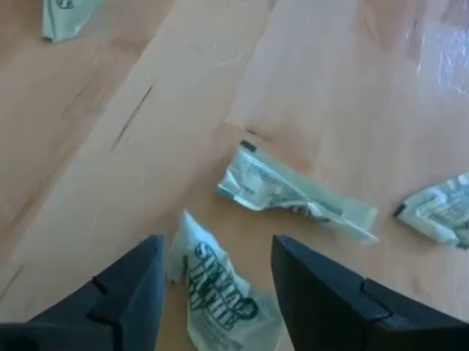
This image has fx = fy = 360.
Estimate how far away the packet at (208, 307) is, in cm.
11.3
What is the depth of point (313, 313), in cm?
8.3
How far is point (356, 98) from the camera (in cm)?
17.5
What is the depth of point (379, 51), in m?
0.194
